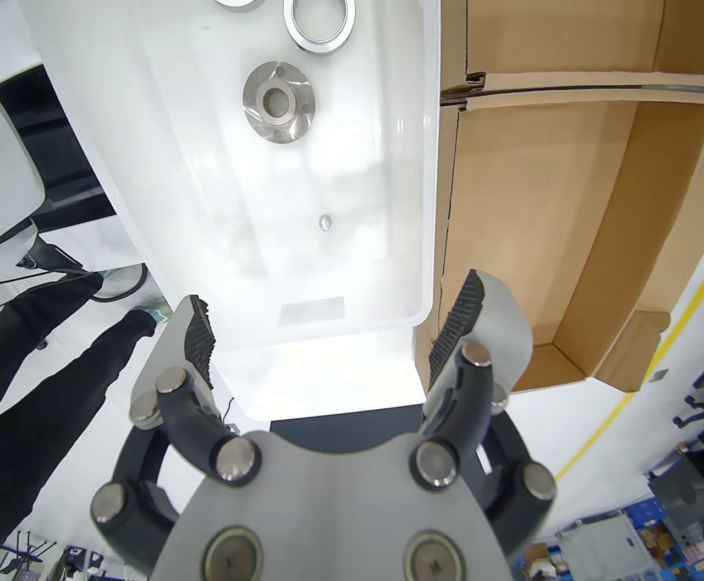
### Who's closer to the camera, pixel 445,17 or pixel 154,72? Tell me briefly.
Looks like pixel 445,17.

### Can you estimate how far pixel 408,44 is from pixel 445,17 (metres)? Tell me briefly.
About 0.033 m apart.

### Pixel 522,140 to pixel 411,355, how far (metres)? Tell me briefly.
My estimate is 0.281 m.

### Straight-line distance, pixel 154,72 to pixel 510,240 (metres)? Tell me briefly.
Looks like 0.358 m.

### From this vantage point, how far off is pixel 408,44 (metres)? Tell me briefly.
That's 0.184 m.

